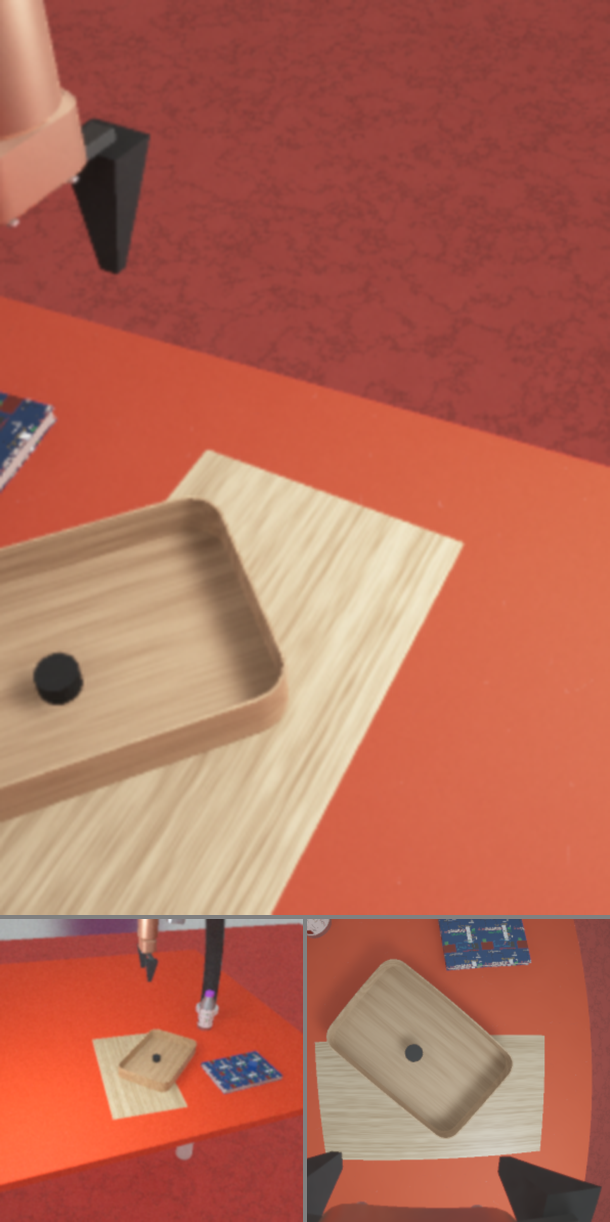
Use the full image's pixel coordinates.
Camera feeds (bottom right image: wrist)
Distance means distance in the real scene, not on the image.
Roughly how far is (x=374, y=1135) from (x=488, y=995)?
1.002 ft

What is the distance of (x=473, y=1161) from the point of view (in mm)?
461

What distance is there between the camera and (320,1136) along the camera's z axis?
0.422 m

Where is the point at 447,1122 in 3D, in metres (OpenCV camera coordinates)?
(-0.017, 0.088, 0.445)

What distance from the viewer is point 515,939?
0.417 meters

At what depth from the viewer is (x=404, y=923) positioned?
0.405 metres

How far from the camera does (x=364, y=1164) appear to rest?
43.7 cm

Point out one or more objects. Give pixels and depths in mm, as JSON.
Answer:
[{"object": "tray", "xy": [442, 1038], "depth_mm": 429}, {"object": "book", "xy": [479, 925], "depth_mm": 407}, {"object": "cap", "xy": [414, 1053], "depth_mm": 409}]

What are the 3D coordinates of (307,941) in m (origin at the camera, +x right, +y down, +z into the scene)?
(-0.260, -0.234, 0.384)

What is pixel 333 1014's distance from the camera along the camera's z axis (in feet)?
1.329

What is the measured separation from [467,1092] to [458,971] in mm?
201

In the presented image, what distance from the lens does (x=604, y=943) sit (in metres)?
1.429

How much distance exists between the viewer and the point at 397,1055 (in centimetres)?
42.3

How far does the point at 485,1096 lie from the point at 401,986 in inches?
8.75

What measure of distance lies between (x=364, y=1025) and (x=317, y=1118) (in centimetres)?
18.3
